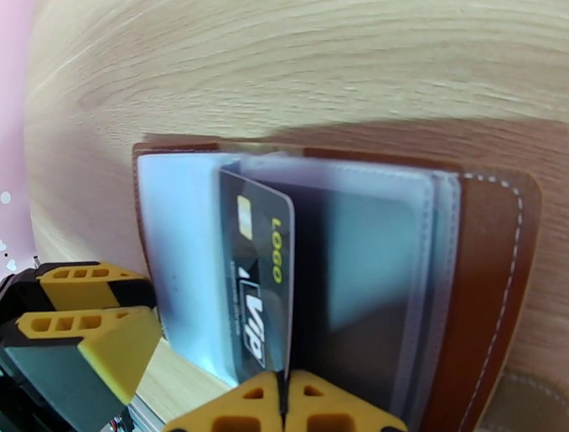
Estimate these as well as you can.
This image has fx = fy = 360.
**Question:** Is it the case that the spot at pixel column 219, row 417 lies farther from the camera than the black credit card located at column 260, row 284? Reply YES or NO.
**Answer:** NO.

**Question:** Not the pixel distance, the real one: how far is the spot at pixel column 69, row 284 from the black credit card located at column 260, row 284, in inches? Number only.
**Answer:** 4.4

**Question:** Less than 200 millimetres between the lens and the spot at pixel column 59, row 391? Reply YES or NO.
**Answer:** YES.

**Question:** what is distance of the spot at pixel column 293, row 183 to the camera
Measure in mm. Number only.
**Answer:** 91

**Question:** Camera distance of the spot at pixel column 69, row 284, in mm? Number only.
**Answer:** 150

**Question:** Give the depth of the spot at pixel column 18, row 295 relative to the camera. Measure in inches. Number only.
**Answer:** 5.5

